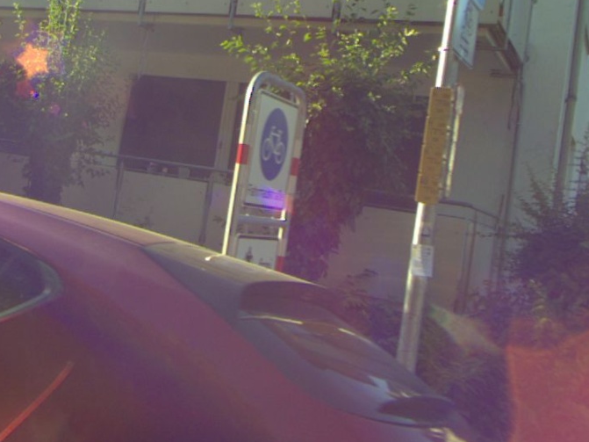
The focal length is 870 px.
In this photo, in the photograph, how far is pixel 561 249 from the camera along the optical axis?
26.8 feet

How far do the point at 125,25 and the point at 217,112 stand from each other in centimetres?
213

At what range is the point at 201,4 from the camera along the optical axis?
9.89 meters

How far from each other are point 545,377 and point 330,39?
4.27 meters

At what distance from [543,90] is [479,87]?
692mm

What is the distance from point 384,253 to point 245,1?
10.1ft

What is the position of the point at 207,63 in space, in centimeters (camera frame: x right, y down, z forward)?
(-123, -214, 1221)

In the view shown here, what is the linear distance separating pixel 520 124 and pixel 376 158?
2975 millimetres

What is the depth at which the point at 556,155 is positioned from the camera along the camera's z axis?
35.2 feet

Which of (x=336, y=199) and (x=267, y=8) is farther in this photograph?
(x=267, y=8)

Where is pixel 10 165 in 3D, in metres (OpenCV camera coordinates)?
(-3.66, -0.67, 10.80)

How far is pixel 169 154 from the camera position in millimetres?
12360

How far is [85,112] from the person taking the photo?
932cm

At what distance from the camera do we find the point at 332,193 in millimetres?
8471

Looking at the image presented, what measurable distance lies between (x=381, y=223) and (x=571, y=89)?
11.1ft

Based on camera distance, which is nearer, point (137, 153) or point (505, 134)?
point (505, 134)

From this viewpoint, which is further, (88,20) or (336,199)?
(88,20)

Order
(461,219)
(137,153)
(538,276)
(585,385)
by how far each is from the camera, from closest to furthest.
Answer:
1. (585,385)
2. (538,276)
3. (461,219)
4. (137,153)

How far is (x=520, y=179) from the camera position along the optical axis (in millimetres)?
10812

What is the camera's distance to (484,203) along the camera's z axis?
10.9 metres

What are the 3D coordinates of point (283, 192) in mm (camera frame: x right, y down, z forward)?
(-73, -158, 5054)

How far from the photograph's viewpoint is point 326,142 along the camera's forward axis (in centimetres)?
820

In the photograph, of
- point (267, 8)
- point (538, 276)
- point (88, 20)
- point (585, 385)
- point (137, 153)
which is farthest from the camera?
point (137, 153)
